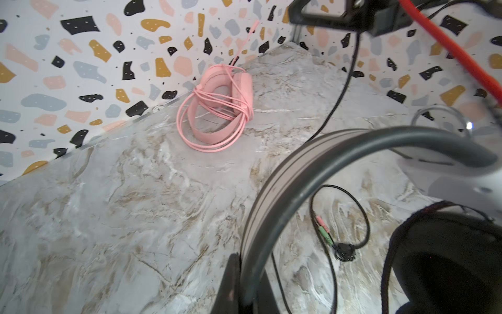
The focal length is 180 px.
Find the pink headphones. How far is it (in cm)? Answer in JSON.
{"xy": [236, 102], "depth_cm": 43.3}
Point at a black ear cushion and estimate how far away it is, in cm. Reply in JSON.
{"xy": [447, 265], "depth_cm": 10.0}
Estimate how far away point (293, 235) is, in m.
0.35
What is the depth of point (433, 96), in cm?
53.2
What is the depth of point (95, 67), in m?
0.39
